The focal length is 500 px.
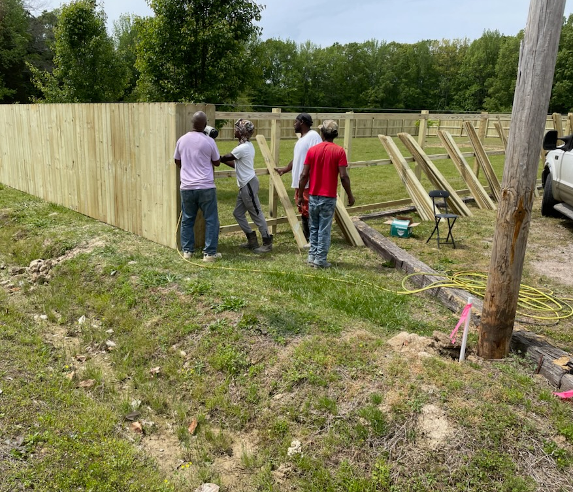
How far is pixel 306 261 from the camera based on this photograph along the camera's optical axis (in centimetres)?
708

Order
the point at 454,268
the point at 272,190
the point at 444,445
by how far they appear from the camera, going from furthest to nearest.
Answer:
the point at 272,190 > the point at 454,268 > the point at 444,445

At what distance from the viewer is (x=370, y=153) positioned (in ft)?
78.7

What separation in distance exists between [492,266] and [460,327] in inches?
41.5

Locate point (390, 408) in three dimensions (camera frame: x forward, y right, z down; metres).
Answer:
(3.69, 0.76, 1.19)

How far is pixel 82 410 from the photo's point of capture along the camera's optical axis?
4168 mm

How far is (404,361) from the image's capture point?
412 centimetres

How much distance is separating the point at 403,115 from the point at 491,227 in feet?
9.35

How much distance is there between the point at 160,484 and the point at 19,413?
1.38 meters

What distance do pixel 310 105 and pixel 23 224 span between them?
191 ft

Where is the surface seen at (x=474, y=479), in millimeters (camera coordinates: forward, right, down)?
(3221, 1197, 1494)

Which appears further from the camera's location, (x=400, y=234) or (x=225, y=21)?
(x=225, y=21)

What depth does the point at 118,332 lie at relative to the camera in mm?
5430

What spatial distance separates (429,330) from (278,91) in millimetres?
57683

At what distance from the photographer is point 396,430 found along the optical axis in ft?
11.7

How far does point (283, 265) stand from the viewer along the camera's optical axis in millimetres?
6770

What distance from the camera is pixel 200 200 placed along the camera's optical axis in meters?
6.71

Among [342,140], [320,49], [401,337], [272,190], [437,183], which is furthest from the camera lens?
[320,49]

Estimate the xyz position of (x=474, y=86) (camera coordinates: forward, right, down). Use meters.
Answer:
(64.88, 24.12, -20.50)

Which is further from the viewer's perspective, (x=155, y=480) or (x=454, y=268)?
(x=454, y=268)

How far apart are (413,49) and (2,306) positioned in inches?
2951

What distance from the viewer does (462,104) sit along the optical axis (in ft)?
215

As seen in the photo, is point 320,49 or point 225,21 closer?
point 225,21
